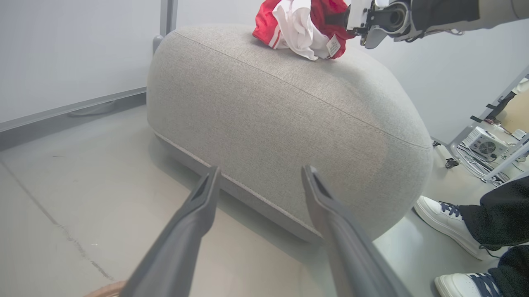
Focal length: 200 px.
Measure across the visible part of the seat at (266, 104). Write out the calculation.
Physical span: about 51.3 cm
Edge pixels: (164, 39), (416, 199)
Apparent span = sqrt((416 - 164)^2 + (199 - 39)^2) = 299 px
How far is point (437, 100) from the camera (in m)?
1.145
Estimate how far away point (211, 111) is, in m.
0.357
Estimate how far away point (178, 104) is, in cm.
38.5
